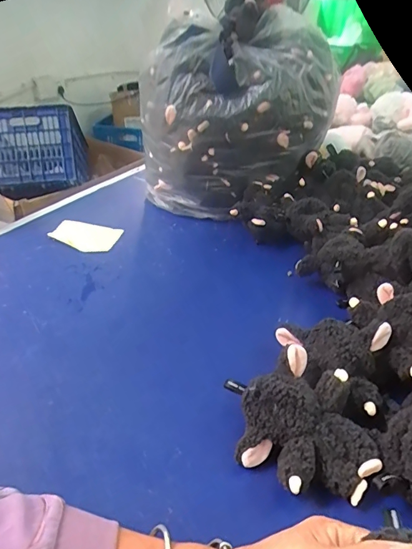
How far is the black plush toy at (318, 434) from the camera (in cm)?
39.4
